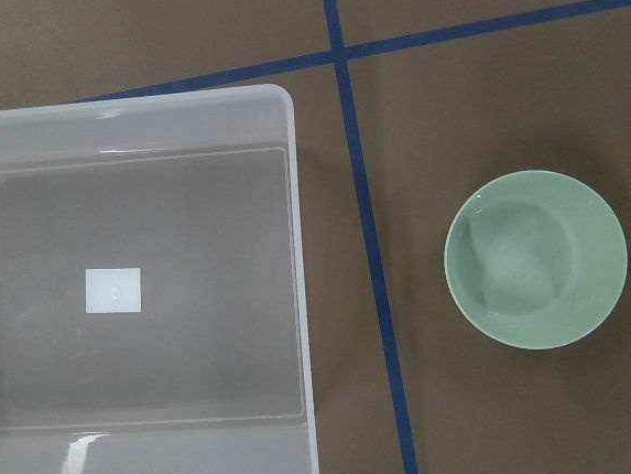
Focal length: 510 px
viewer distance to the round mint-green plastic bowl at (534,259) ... 38.5 cm
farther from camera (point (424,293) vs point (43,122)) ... Point (424,293)
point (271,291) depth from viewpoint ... 39.3 cm
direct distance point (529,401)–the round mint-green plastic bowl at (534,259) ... 10.6 cm
